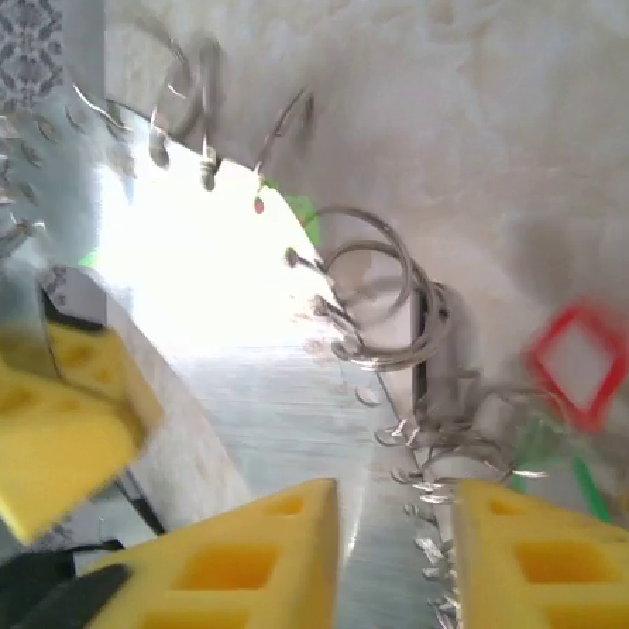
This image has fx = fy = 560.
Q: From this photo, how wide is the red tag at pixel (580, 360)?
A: ~26 mm
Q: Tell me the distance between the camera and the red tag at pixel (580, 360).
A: ~159 mm
